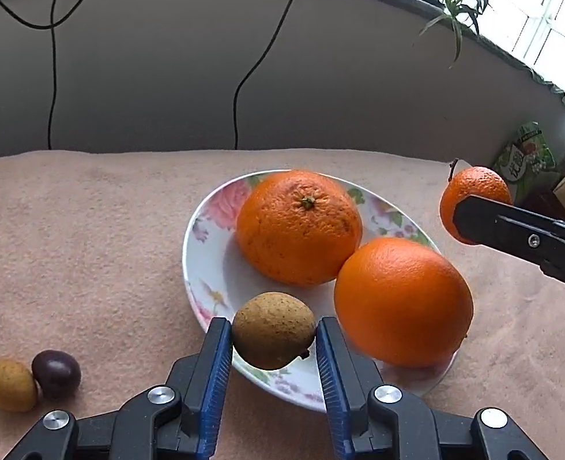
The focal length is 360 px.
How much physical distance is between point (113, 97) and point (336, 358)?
390mm

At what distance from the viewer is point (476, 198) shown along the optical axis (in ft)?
0.432

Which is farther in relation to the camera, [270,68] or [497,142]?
[497,142]

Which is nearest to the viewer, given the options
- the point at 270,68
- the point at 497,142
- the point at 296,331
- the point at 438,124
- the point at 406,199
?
the point at 296,331

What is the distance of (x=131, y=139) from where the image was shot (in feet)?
1.334

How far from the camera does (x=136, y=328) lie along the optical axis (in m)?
0.173

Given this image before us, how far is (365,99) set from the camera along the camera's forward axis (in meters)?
0.506

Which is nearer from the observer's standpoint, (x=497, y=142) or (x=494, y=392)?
(x=494, y=392)

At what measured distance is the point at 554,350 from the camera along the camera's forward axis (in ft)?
0.789

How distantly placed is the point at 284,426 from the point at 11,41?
433 mm

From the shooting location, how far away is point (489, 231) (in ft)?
0.411

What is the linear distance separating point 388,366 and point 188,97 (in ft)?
1.206

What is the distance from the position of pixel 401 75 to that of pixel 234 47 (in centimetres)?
27.1

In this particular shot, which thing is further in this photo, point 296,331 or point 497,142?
point 497,142

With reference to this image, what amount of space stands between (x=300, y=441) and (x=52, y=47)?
416 mm

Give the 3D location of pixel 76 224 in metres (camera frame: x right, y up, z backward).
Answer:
(-0.136, 0.004, -0.208)

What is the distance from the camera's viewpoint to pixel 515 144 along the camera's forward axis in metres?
0.720

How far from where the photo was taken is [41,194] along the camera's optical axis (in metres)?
0.214

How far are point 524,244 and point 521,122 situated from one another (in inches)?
32.16

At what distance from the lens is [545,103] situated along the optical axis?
0.675m

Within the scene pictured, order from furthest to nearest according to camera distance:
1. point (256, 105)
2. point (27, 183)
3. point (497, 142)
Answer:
point (497, 142)
point (256, 105)
point (27, 183)

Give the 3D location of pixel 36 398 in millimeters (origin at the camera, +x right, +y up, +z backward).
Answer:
(-115, -78, -122)

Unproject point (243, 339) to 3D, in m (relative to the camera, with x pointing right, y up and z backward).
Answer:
(-0.013, -0.036, -0.113)
